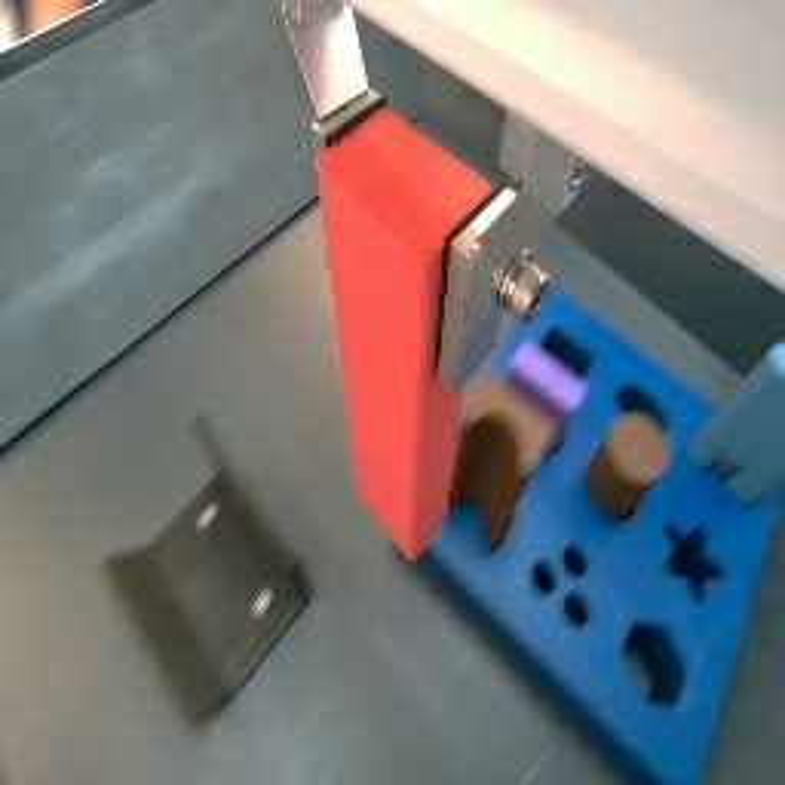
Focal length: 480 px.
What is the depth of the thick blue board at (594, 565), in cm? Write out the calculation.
True span ≈ 18.7 cm
Opposite edges: (509, 647), (695, 469)
Span in the image = √((695 - 509)² + (647 - 469)²) = 257 px
Depth = focal length · true span / span in the image = 480 · 18.7 / 257 = 34.9 cm
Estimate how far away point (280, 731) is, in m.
0.35
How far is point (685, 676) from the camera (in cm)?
31.8
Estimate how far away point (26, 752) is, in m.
0.34
